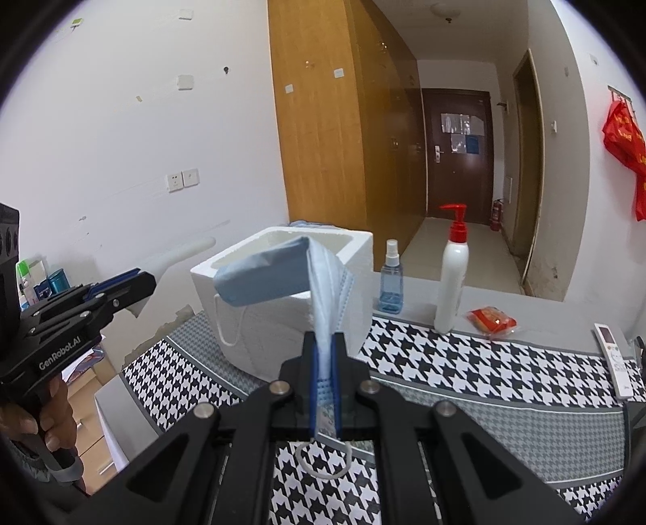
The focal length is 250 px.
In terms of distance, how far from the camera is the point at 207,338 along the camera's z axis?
0.404 m

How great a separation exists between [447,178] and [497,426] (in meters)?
3.739

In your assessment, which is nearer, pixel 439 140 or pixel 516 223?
pixel 516 223

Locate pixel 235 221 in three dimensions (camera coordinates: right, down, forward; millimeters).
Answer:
(-499, -301, 1331)

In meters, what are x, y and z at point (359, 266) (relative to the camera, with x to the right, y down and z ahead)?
(0.042, -0.010, 0.289)

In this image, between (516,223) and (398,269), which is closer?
(398,269)

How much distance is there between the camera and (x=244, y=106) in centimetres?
116.5

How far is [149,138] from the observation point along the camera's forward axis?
772 millimetres

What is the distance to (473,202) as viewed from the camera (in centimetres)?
308.6

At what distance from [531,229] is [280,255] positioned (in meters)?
2.875

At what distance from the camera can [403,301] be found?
1.481ft

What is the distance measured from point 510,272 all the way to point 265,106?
247.5 centimetres

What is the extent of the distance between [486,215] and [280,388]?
397.5 centimetres

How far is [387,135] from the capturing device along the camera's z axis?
1591 mm

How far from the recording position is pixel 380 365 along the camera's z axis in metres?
0.322

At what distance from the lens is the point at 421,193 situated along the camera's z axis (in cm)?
304.1

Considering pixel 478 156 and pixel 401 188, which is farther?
pixel 478 156

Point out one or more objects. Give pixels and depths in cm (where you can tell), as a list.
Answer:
- tube (182, 253): 18.2 cm
- white remote (614, 355)
- light blue face mask (267, 279): 16.3 cm
- box (263, 331): 24.7 cm
- red packet (491, 319): 33.2 cm
- houndstooth cloth (444, 364): 30.3 cm
